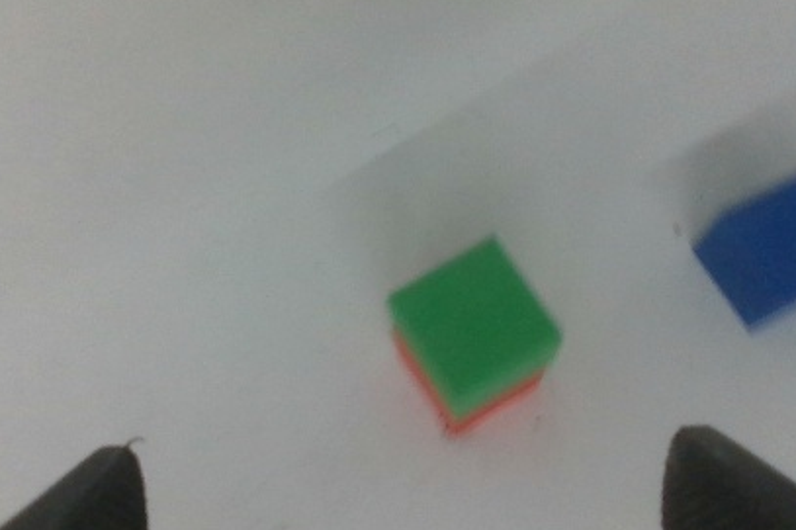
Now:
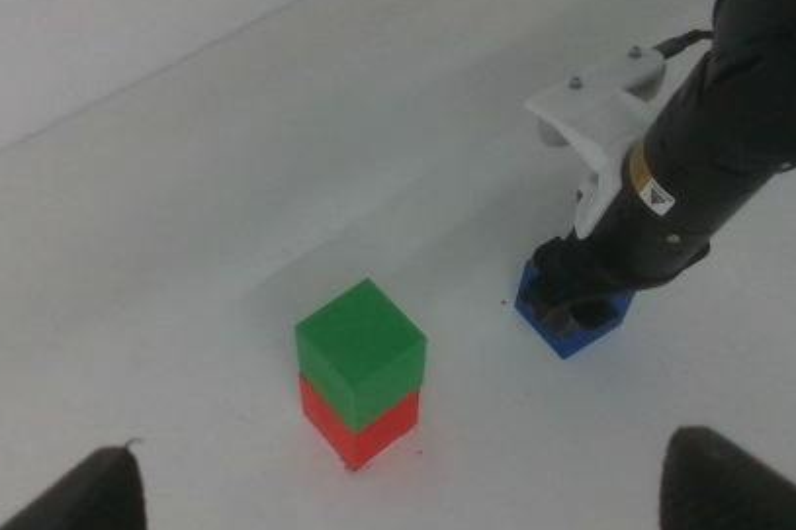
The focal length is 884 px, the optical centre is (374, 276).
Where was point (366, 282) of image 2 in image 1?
[487, 242]
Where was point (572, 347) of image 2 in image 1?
[760, 315]
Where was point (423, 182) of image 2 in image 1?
[591, 36]
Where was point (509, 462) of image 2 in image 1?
[650, 454]
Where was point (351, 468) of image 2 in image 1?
[451, 429]
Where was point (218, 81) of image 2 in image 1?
out of view
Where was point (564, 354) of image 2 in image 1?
[750, 322]
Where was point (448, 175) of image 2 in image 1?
[628, 27]
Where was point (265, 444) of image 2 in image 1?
[348, 388]
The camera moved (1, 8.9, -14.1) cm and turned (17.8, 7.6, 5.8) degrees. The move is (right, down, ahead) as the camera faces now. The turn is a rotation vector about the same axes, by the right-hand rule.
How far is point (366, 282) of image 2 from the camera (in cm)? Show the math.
Same point in image 1: (487, 242)
Lens distortion: small
Corrected for the turn = (487, 242) rotated by (-17.8, -7.6, -5.8) degrees = (380, 516)
Parallax in y = 516 - 282 = 234 px
Pixels from centre = 516 - 276 = 240 px
Depth = (focal length * move down - pixels from centre * move ahead) / parallax = (884 * 8.9 - 240 * (-14.1)) / 234 = (7867.6 - (-3384)) / 234 = 11251.6 / 234 = 48.1 cm
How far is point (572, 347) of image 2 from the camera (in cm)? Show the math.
Same point in image 1: (760, 315)
Lens distortion: small
Corrected for the turn = (760, 315) rotated by (-17.8, -7.6, -5.8) degrees = (660, 559)
Parallax in y = 559 - 347 = 212 px
Pixels from centre = 559 - 276 = 283 px
Depth = (focal length * move down - pixels from centre * move ahead) / parallax = (884 * 8.9 - 283 * (-14.1)) / 212 = (7867.6 - (-3990.3)) / 212 = 11857.9 / 212 = 55.9 cm
